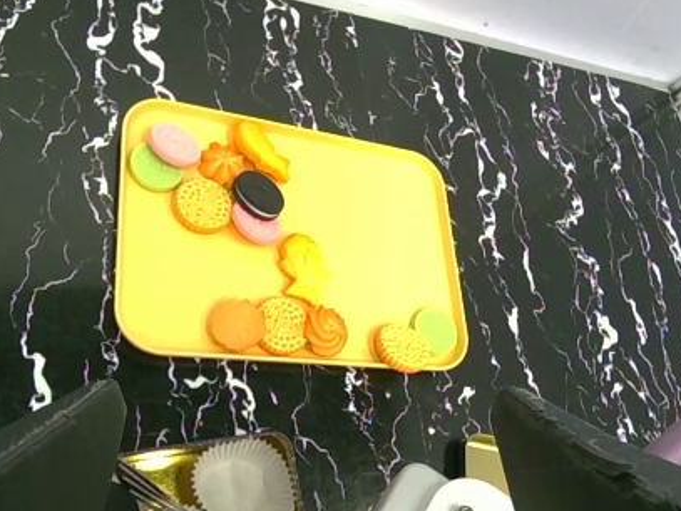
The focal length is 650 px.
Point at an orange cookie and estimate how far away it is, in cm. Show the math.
Position in the image: (201, 201)
Edge pixels: (173, 206), (230, 206)
Span in the image = 230 − 173 = 57 px
True span ≈ 4.5 cm
Distance from the camera = focal length × true span ÷ span in the image = 650 × 4.5 ÷ 57 = 51.3 cm
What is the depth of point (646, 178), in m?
0.813
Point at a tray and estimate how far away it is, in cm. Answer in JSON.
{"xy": [368, 201], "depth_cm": 60.9}
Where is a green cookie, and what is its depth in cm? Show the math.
Position in the image: (153, 173)
Edge pixels: (131, 156), (175, 186)
Span in the image = √((175 − 131)² + (186 − 156)²) = 53 px
True span ≈ 4.1 cm
Distance from the camera = focal length × true span ÷ span in the image = 650 × 4.1 ÷ 53 = 50.3 cm
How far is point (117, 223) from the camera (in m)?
0.493
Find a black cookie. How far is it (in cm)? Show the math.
Position in the image: (256, 193)
Edge pixels: (239, 175), (278, 215)
Span in the image = √((278 − 239)² + (215 − 175)²) = 56 px
True span ≈ 4.5 cm
Distance from the camera = focal length × true span ÷ span in the image = 650 × 4.5 ÷ 56 = 52.2 cm
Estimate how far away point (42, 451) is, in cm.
10.6
